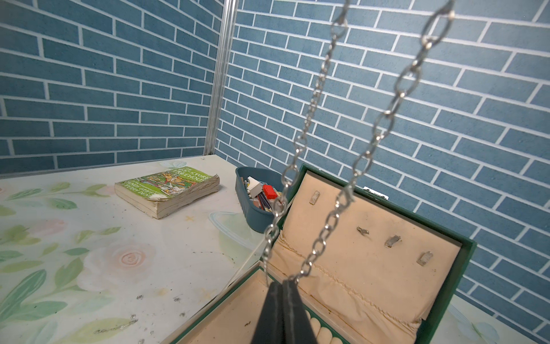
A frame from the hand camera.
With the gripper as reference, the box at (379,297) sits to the right.
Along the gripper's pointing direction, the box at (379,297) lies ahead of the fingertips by 4.3 inches.
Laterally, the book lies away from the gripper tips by 10.5 inches left.
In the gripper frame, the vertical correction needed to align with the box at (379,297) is 6.7 inches down.
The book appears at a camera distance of 17.0 inches.
